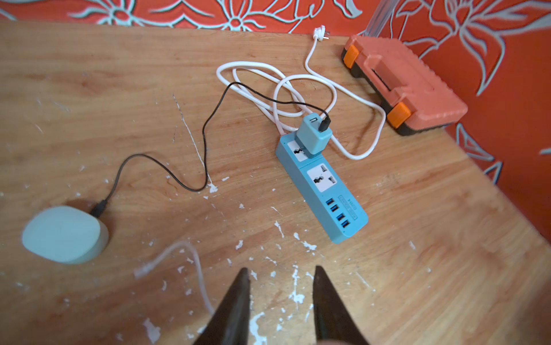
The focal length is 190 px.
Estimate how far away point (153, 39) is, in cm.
37.3
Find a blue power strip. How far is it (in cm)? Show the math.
Location: (322, 191)
Endpoints: (288, 134), (354, 234)
Apparent size = sqrt((354 - 288)**2 + (234 - 134)**2) = 120 px
True size ~ 15.6 cm
Distance from the camera = focal length * true size / apparent size = 190 * 15.6 / 120 = 24.7 cm
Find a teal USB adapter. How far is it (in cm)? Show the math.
Location: (313, 135)
Endpoints: (300, 126), (328, 142)
Apparent size = sqrt((328 - 300)**2 + (142 - 126)**2) = 32 px
True size ~ 4.1 cm
Distance from the camera = focal length * true size / apparent size = 190 * 4.1 / 32 = 24.3 cm
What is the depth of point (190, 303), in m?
0.192
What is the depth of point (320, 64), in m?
0.480
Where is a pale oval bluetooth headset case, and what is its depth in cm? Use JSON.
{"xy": [62, 235], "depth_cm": 17.4}
